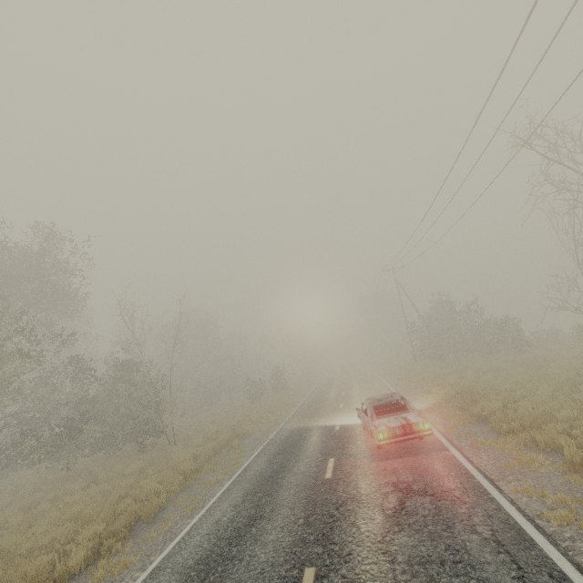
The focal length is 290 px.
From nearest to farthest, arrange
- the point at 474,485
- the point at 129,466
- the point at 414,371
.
1. the point at 474,485
2. the point at 129,466
3. the point at 414,371

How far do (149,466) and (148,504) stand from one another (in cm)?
649

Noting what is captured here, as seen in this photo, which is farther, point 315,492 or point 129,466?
point 129,466

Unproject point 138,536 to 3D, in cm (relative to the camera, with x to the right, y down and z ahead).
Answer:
(-417, 671, 797)

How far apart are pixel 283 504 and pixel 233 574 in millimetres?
2327

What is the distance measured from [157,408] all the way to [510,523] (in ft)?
64.1

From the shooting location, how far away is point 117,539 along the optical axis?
7.83 meters

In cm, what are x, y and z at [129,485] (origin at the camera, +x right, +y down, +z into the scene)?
(-689, 829, 1242)

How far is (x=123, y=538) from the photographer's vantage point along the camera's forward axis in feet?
25.7

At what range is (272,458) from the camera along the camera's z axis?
1130 cm

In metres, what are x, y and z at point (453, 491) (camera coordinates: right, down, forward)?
(3.50, 4.32, 6.30)

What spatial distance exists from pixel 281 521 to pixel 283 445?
249 inches

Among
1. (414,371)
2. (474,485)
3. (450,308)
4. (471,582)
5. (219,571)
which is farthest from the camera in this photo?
(450,308)

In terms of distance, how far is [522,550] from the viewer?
4.38 meters

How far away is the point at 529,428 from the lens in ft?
28.4

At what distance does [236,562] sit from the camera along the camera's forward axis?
550 centimetres

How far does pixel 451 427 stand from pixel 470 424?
756 mm

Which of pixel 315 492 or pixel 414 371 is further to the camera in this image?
pixel 414 371

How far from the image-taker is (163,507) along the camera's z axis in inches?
377

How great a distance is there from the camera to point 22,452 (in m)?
14.3

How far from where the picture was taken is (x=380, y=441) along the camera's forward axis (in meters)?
8.74

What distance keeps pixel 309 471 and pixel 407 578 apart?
5.14 metres
